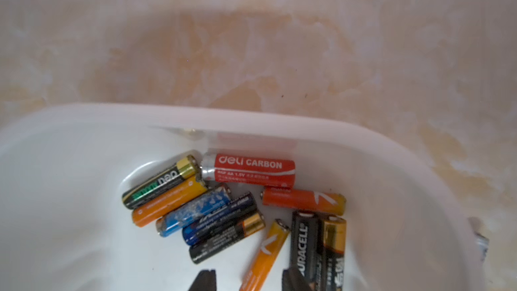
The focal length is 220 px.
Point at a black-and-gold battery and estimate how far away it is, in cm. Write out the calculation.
Pixel: (185, 168)
Endpoints: (124, 204), (196, 162)
Size in pixels = sqrt((196 - 124)^2 + (204 - 162)^2) = 83 px
Actual size ≈ 4.5 cm
Distance from the camera = focal length * actual size / size in pixels = 220 * 4.5 / 83 = 11.9 cm
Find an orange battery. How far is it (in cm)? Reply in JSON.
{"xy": [278, 232], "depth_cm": 12.2}
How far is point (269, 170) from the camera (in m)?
0.12
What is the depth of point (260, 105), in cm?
12.9
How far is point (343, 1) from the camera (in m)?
0.13
